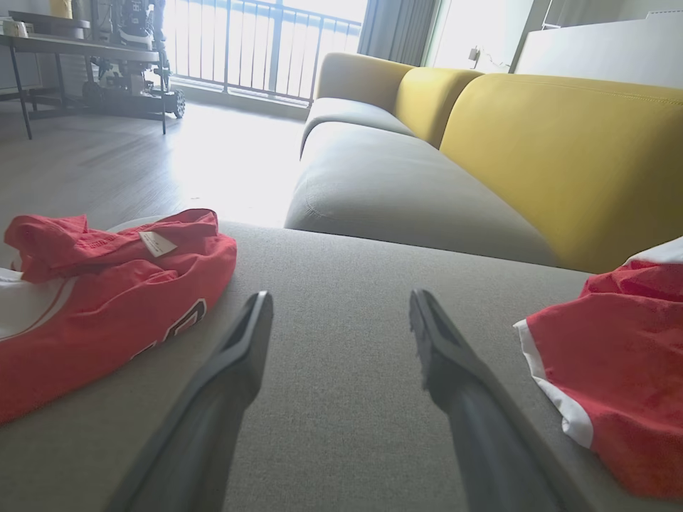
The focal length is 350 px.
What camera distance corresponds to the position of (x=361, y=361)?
278 mm

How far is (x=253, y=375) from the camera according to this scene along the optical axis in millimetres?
83

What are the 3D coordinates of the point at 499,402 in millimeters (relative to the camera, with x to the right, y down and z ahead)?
(30, 28, 67)

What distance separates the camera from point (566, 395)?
0.860ft

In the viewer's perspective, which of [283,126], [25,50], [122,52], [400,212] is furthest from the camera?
[283,126]

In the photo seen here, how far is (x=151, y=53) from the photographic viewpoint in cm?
190.1

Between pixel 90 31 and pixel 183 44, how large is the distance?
99.0cm

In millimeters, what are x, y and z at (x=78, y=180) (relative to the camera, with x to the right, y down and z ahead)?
(-1014, -290, 1290)

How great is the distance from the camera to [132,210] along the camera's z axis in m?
1.172

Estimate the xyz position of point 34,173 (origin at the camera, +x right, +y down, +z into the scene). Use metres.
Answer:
(-1.191, -0.321, 1.279)

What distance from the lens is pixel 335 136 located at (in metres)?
1.142

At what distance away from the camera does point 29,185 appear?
3.898ft

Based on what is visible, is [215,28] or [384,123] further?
[215,28]

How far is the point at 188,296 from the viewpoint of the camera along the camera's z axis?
26.7cm

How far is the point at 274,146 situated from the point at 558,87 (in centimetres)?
170.5

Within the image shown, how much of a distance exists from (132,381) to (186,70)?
3.528 meters

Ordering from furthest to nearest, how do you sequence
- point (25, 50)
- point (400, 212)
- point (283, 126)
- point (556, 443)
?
point (283, 126)
point (25, 50)
point (400, 212)
point (556, 443)

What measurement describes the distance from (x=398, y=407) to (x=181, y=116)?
2.682 meters

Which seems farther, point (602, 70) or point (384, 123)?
point (384, 123)

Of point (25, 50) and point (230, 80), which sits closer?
point (25, 50)

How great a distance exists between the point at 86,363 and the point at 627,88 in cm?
96.3

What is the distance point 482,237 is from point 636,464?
0.512 meters

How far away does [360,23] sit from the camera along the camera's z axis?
2905mm
